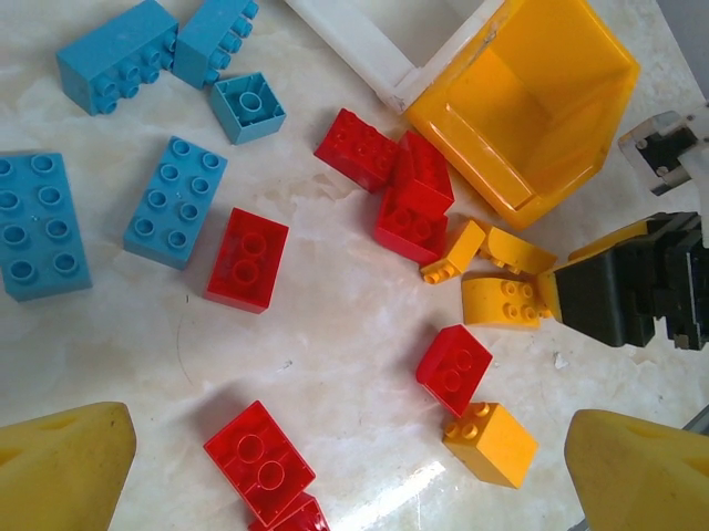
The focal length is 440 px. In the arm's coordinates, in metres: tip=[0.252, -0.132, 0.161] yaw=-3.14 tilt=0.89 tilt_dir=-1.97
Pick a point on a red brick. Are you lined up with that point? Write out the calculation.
Red brick: pixel (260, 458)
Going straight down, the gripper lands at: (229, 425)
Error right in the image: about 0.016 m
Error up in the image: about -0.014 m
Image right, in the arm's axes = (cos(yaw), sin(yaw)) = (cos(-3.14), sin(-3.14)) = (-1.000, -0.002)
Image up, in the arm's axes = (-sin(yaw), cos(yaw)) = (0.002, -1.000)
Move = error right * image right + error up * image up = 0.016 * (-1.000, -0.002) + (-0.014) * (0.002, -1.000) = (-0.016, 0.014) m
Target = tip + move = (0.252, -0.132) + (-0.016, 0.014) = (0.236, -0.118) m
Length of the move = sqrt((-0.016)^2 + 0.014^2) = 0.021 m
Lined up (within 0.02 m)? 0.021 >= 0.02, so no
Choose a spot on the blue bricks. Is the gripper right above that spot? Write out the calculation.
Blue bricks: pixel (172, 199)
Going straight down, the gripper lands at: (229, 425)
Error right in the image: about -0.040 m
Error up in the image: about 0.109 m
Image right, in the arm's axes = (cos(yaw), sin(yaw)) = (cos(-3.14), sin(-3.14)) = (-1.000, -0.002)
Image up, in the arm's axes = (-sin(yaw), cos(yaw)) = (0.002, -1.000)
Move = error right * image right + error up * image up = -0.040 * (-1.000, -0.002) + 0.109 * (0.002, -1.000) = (0.040, -0.109) m
Target = tip + move = (0.252, -0.132) + (0.040, -0.109) = (0.292, -0.241) m
Length of the move = sqrt(0.040^2 + (-0.109)^2) = 0.116 m
Lined up (within 0.02 m)? 0.116 >= 0.02, so no
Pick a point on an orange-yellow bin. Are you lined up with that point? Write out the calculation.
Orange-yellow bin: pixel (598, 66)
Going straight down, the gripper lands at: (229, 425)
Error right in the image: about 0.267 m
Error up in the image: about 0.285 m
Image right, in the arm's axes = (cos(yaw), sin(yaw)) = (cos(-3.14), sin(-3.14)) = (-1.000, -0.002)
Image up, in the arm's axes = (-sin(yaw), cos(yaw)) = (0.002, -1.000)
Move = error right * image right + error up * image up = 0.267 * (-1.000, -0.002) + 0.285 * (0.002, -1.000) = (-0.266, -0.286) m
Target = tip + move = (0.252, -0.132) + (-0.266, -0.286) = (-0.014, -0.418) m
Length of the move = sqrt((-0.266)^2 + (-0.286)^2) = 0.391 m
Lined up (within 0.02 m)? 0.391 >= 0.02, so no
